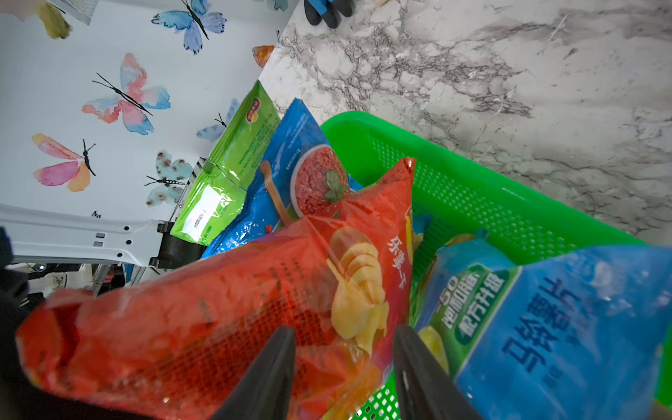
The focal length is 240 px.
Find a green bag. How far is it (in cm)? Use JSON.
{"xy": [215, 200], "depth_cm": 22.7}
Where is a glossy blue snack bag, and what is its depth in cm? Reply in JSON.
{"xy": [547, 334], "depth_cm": 9.1}
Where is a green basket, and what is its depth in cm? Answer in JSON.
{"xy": [470, 197], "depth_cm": 22.1}
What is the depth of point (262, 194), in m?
0.15
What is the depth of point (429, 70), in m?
0.34
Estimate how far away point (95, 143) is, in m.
0.50
